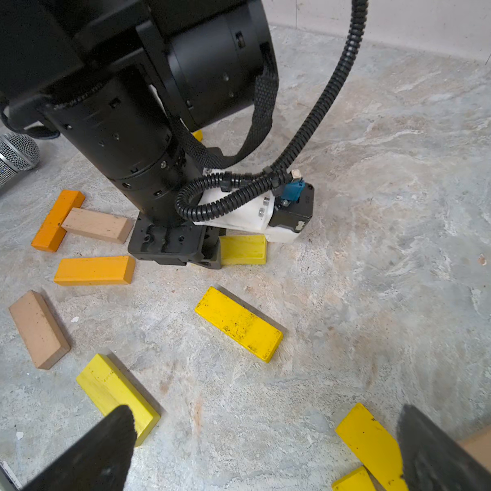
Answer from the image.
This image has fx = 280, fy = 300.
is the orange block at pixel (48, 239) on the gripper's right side nope
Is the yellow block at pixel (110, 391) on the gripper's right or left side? left
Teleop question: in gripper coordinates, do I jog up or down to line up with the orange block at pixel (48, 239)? down
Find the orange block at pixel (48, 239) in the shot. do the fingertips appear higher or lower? lower
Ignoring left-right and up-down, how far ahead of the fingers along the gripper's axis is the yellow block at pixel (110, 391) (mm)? approx. 122 mm
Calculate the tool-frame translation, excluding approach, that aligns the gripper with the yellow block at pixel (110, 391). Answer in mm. left 146 mm, down 137 mm
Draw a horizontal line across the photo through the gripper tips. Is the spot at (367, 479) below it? yep
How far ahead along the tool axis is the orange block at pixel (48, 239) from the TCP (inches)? approx. 10.7 in
